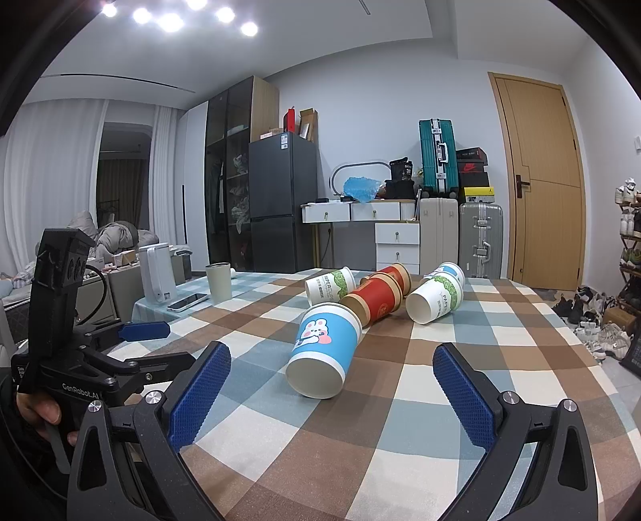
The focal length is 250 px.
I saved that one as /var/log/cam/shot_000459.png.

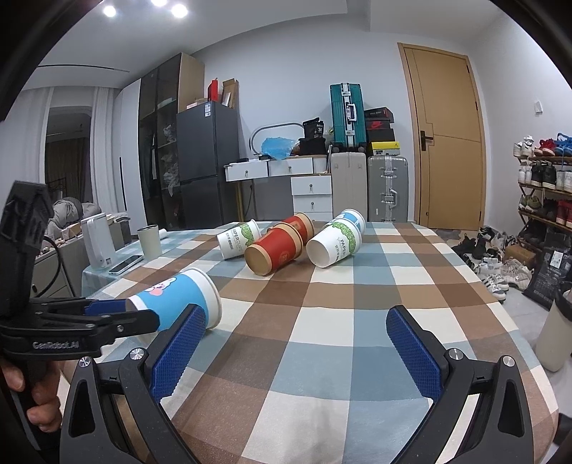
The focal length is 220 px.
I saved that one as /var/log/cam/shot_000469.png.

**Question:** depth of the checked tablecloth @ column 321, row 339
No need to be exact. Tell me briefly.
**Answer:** Roughly 0.2 meters from the viewpoint.

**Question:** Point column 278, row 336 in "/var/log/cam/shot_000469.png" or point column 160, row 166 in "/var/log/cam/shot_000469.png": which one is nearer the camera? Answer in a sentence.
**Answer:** That would be point column 278, row 336 in "/var/log/cam/shot_000469.png".

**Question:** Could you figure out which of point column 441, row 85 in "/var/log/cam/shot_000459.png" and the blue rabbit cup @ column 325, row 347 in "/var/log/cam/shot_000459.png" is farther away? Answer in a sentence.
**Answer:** It's point column 441, row 85 in "/var/log/cam/shot_000459.png".

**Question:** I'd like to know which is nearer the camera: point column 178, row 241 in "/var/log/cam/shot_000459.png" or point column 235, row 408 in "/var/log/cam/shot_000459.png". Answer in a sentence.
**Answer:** That would be point column 235, row 408 in "/var/log/cam/shot_000459.png".

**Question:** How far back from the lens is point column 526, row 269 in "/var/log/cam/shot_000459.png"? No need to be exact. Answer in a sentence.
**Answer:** I'd estimate 1.9 meters.

